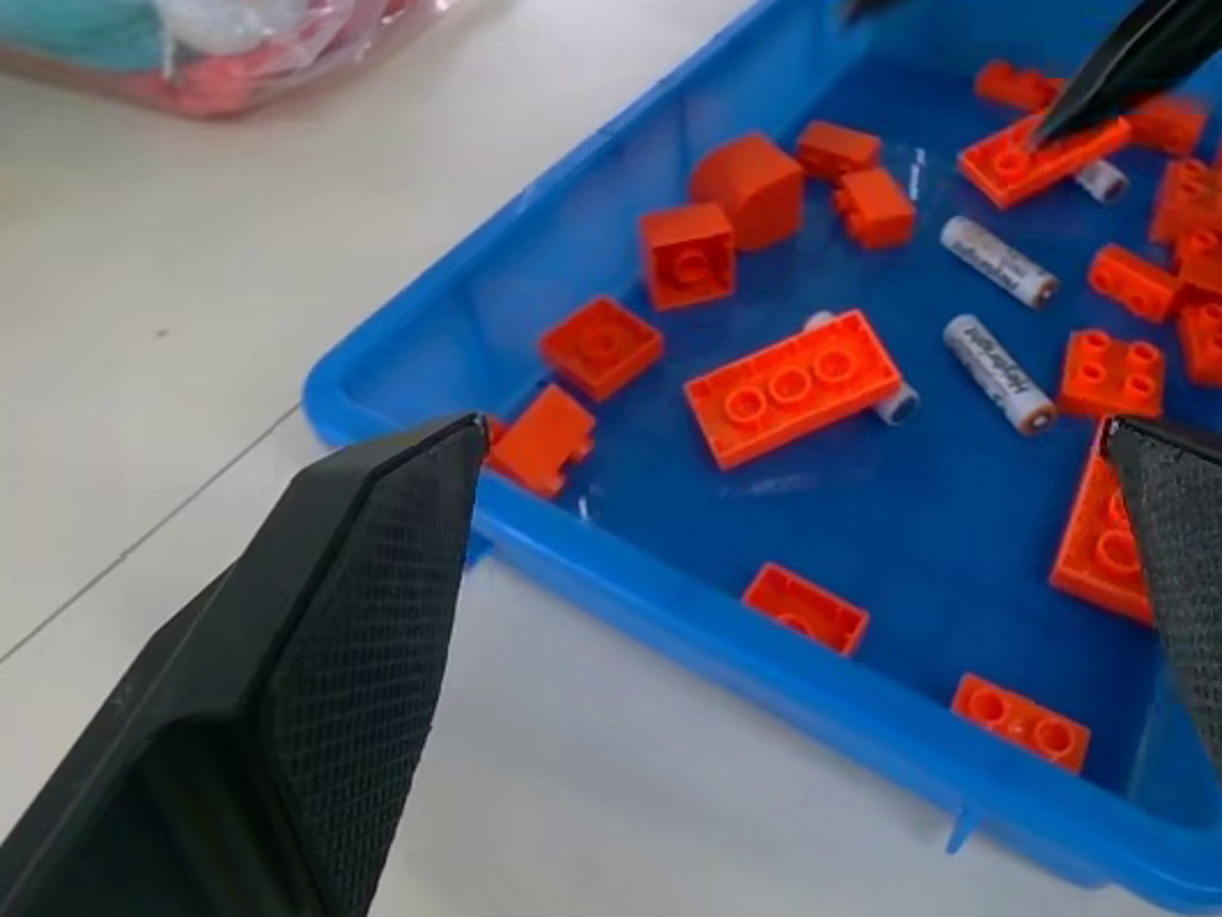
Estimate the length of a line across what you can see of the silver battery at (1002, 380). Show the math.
True span ≈ 4.5 cm
Edge pixels: (952, 323), (1043, 426)
Span in the image = √((1043 − 952)² + (426 − 323)²) = 137 px
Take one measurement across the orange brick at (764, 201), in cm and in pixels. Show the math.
True span ≈ 4.2 cm
Edge pixels: (716, 148), (793, 233)
Span in the image = √((793 − 716)² + (233 − 148)²) = 115 px
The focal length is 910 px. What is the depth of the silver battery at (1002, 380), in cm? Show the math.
Depth = focal length × true span / span in the image = 910 × 4.5 / 137 = 29.9 cm
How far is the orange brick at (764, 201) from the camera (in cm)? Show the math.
Depth = focal length × true span / span in the image = 910 × 4.2 / 115 = 33.2 cm
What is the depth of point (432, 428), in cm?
9.0
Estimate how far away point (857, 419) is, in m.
0.283
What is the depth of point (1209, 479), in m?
0.081
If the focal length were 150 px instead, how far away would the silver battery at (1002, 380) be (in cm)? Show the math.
Depth = focal length × true span / span in the image = 150 × 4.5 / 137 = 4.9 cm
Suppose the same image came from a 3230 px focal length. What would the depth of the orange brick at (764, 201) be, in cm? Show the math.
Depth = focal length × true span / span in the image = 3230 × 4.2 / 115 = 118.0 cm
